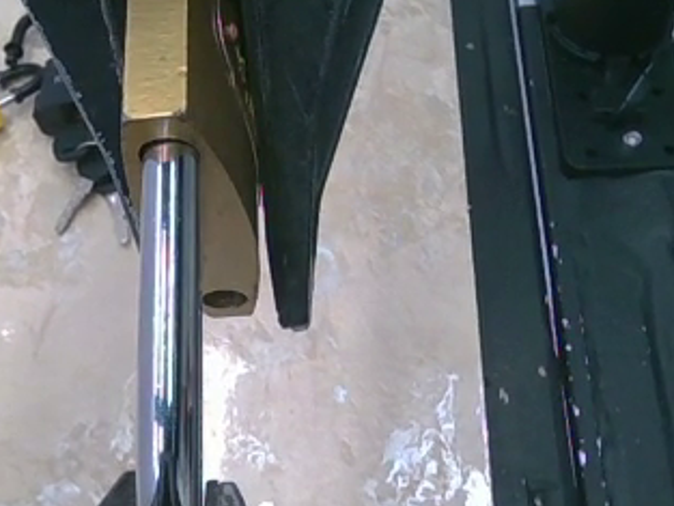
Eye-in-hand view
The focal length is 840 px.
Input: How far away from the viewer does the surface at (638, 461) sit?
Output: Around 40.2 cm.
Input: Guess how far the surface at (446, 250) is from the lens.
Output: 47.0 cm from the camera.
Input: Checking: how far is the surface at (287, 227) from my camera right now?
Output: 15.5 cm.
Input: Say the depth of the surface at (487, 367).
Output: Looks like 43.7 cm.
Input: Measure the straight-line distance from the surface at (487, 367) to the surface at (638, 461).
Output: It comes to 8.3 cm.
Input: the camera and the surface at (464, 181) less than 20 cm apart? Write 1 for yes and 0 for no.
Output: 0
